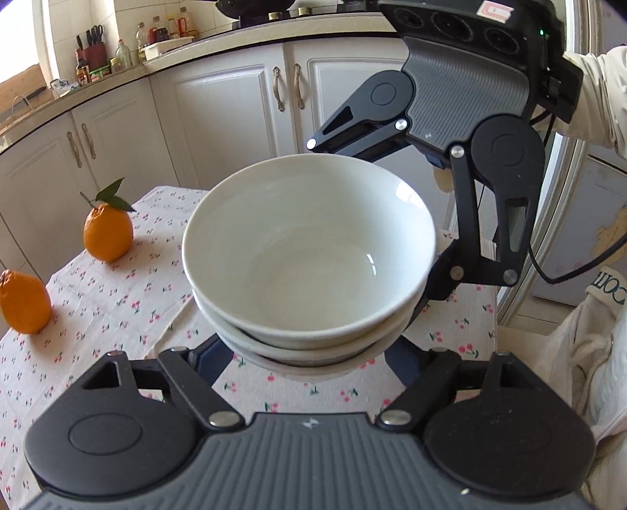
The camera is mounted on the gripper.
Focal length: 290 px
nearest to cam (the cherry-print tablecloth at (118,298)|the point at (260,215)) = point at (260,215)
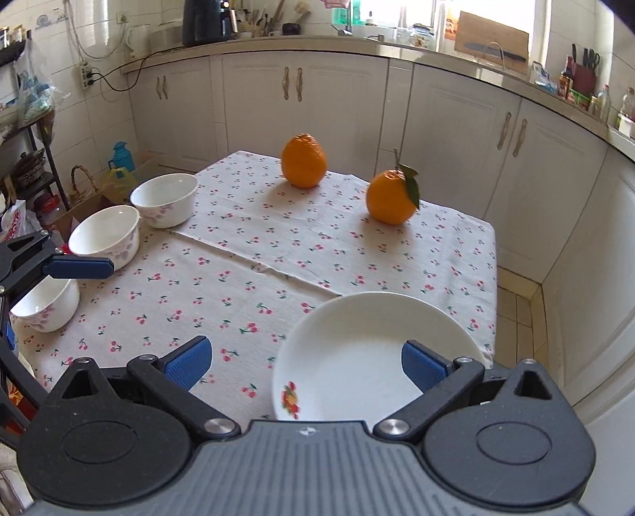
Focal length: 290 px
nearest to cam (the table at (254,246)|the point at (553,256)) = table at (254,246)
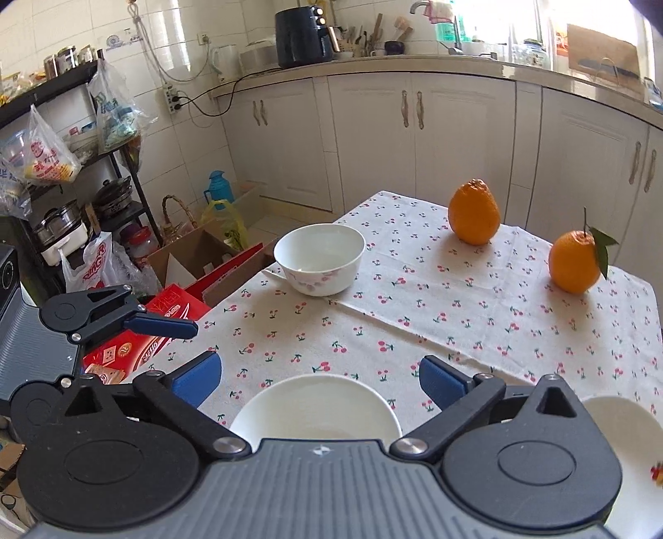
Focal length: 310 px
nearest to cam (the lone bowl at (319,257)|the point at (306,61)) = lone bowl at (319,257)
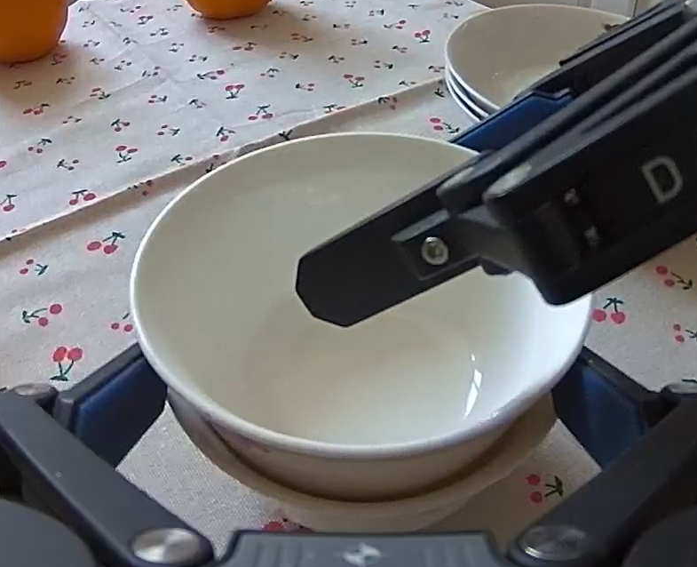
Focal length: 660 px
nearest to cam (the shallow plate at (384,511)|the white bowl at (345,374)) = shallow plate
